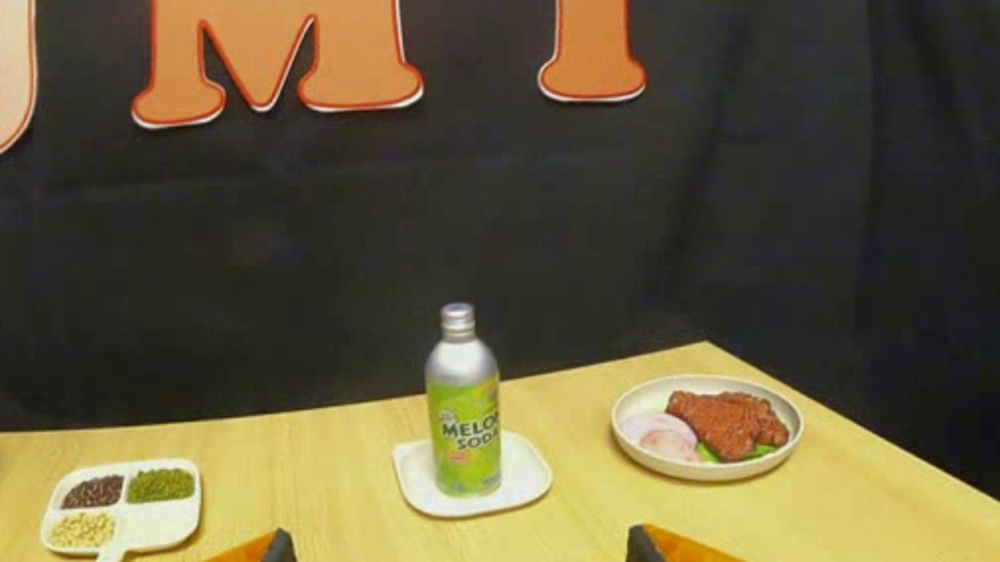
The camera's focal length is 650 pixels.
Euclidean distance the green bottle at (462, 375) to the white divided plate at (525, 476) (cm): 14.2
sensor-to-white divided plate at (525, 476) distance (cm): 55.6
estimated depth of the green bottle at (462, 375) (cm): 50.1
